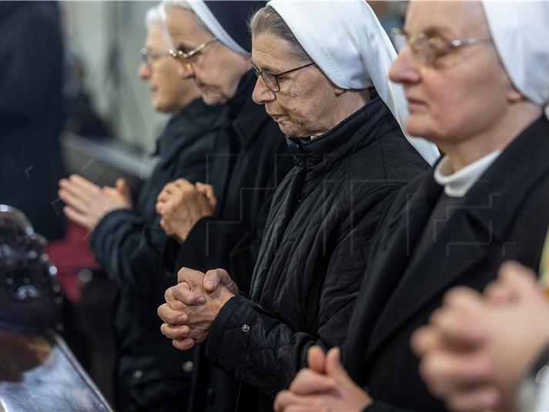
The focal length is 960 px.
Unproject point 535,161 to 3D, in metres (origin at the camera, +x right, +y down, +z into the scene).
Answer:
(0.48, -0.08, 1.77)

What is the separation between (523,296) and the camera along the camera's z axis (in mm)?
1387

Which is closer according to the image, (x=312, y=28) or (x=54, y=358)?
(x=312, y=28)

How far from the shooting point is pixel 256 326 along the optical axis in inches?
90.6

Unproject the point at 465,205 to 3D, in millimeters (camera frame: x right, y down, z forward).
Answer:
(356, -1, 1800)

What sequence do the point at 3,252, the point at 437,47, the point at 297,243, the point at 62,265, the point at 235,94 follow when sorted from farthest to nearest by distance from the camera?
the point at 62,265, the point at 3,252, the point at 235,94, the point at 297,243, the point at 437,47

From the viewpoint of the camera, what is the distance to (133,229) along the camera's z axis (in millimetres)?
3447

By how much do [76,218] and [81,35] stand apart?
6864 millimetres

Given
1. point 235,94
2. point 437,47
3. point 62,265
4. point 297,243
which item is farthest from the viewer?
point 62,265

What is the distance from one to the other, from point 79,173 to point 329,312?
7.15 feet

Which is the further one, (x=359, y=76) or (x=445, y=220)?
(x=359, y=76)

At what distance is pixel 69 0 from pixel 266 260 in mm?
8426

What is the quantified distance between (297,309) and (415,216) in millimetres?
484

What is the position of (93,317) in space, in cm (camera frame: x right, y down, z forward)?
(-81, 49, 428)

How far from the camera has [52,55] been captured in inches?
206

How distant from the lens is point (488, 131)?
181cm

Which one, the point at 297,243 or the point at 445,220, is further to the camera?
the point at 297,243

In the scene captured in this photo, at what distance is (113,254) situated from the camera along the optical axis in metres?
3.42

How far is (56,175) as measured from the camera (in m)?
4.78

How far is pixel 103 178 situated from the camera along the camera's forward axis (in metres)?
3.95

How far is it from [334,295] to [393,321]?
1.26ft

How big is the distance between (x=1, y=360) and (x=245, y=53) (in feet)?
4.58

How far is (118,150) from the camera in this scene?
7902 mm
